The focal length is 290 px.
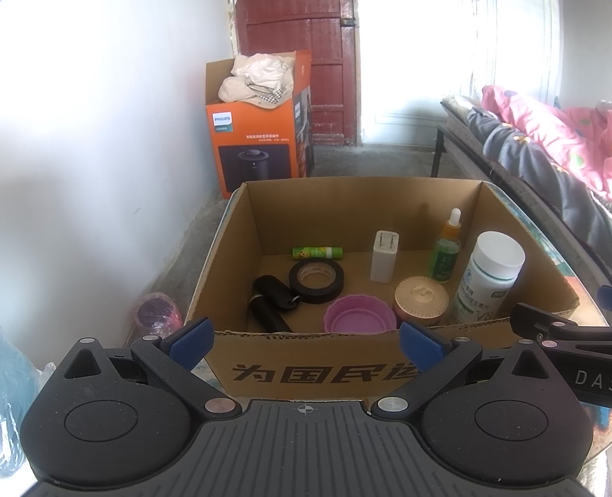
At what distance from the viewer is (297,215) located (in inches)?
14.13

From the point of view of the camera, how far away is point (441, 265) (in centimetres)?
31.8

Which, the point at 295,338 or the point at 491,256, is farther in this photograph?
the point at 491,256

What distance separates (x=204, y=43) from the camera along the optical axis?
3.921 feet

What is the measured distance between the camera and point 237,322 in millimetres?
270

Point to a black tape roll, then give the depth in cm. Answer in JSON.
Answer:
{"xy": [316, 280], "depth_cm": 34.0}

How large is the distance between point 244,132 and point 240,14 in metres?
1.060

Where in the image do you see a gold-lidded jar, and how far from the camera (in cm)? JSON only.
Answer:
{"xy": [421, 300], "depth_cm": 26.2}

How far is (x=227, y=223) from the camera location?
265 millimetres

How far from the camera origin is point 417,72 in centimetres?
160.0

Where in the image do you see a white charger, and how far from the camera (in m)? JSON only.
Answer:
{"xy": [384, 256], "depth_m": 0.318}

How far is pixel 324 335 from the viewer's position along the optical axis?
16.6 centimetres

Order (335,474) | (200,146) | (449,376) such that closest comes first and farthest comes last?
(335,474) < (449,376) < (200,146)

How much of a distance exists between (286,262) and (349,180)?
0.134m

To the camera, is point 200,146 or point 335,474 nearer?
point 335,474

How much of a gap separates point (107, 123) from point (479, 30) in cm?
218.2

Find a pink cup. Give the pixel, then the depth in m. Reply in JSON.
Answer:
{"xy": [359, 318], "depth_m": 0.289}

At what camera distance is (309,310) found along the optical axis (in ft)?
1.043

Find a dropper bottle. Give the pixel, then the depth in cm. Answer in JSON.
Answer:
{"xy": [448, 249], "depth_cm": 30.4}

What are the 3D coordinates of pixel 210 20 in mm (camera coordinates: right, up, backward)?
(-536, 1282, -1205)

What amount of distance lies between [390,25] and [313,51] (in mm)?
544

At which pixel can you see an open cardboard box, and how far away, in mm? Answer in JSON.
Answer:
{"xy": [306, 371], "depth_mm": 195}

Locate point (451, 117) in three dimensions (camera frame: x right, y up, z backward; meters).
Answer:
(0.653, 0.593, -1.108)
